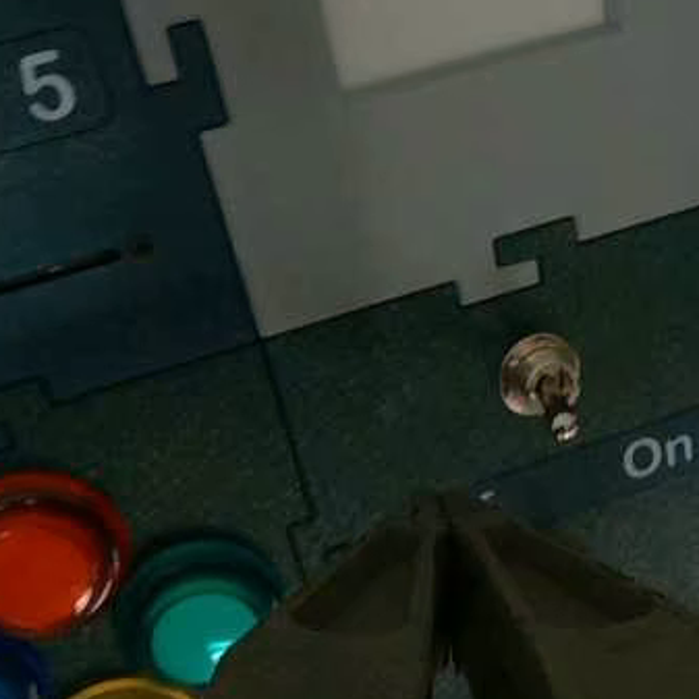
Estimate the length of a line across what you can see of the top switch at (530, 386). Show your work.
Real size ≈ 1.5 cm
Edges: (500, 385), (578, 388)
Apparent size = √((578 - 500)² + (388 - 385)²) = 78 px
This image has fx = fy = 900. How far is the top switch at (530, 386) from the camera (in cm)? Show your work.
Depth = focal length · real size / apparent size = 900 · 1.5 / 78 = 17.3 cm
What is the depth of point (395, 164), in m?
0.157
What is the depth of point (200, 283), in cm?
15.5
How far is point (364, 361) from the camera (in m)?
0.168
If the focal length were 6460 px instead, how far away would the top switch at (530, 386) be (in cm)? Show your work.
Depth = focal length · real size / apparent size = 6460 · 1.5 / 78 = 124.2 cm
